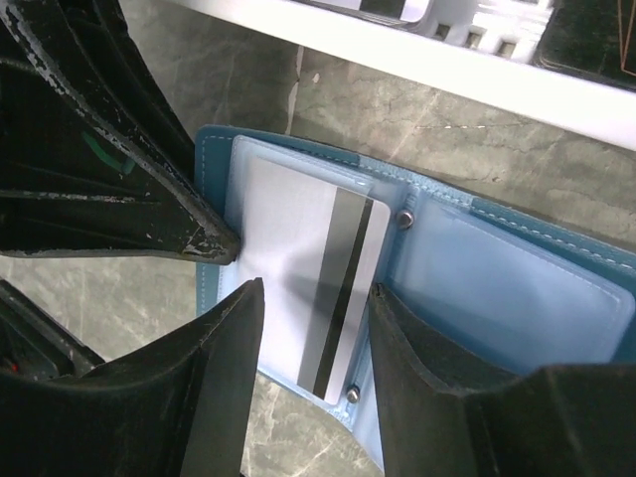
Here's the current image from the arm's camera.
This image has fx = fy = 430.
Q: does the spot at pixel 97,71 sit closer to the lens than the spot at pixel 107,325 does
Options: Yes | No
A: Yes
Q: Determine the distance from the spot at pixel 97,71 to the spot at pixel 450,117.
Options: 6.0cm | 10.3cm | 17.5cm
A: 10.3cm
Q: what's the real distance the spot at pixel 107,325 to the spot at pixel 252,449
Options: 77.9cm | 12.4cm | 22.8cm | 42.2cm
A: 12.4cm
